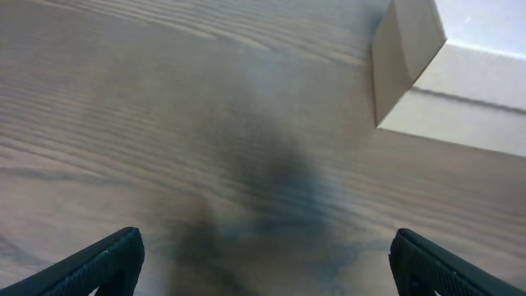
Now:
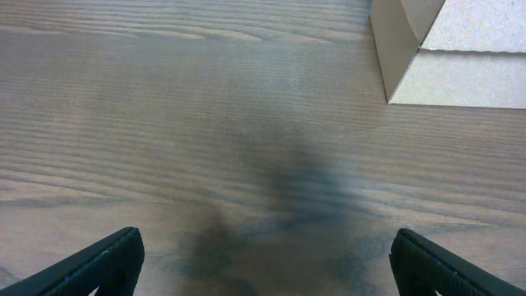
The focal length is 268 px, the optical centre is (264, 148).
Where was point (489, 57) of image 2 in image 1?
[467, 104]
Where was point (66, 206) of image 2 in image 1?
[66, 181]
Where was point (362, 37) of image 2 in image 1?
[361, 62]
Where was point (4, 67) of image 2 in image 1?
[12, 34]
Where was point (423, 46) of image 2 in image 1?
[415, 84]
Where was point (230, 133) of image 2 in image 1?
[230, 134]
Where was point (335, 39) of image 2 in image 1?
[337, 61]
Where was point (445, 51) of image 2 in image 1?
[433, 92]
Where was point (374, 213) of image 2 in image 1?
[351, 225]
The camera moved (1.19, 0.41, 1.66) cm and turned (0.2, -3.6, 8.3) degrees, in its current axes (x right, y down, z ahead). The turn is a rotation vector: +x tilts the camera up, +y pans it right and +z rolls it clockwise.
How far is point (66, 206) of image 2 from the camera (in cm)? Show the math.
Same point in image 1: (66, 181)
Lens distortion: small
Corrected for the turn = (66, 181) rotated by (-0.2, 3.6, -8.3) degrees = (97, 206)
Disparity in x = 97 − 66 = 31 px
Pixels from centre = 97 − 264 = -167 px
Depth = (focal length × move right − pixels from centre × move ahead) / disparity = (268 × 1.19 − (-167) × 1.66) / 31 = (318.92 − (-277.22)) / 31 = 596.14 / 31 = 19.2 cm
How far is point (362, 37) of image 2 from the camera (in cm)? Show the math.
Same point in image 1: (361, 62)
Lens distortion: small
Corrected for the turn = (361, 62) rotated by (-0.2, 3.6, -8.3) degrees = (366, 46)
Disparity in y = 46 − 37 = 9 px, too small to triangulate
Estimated depth ≈ 27.7 cm
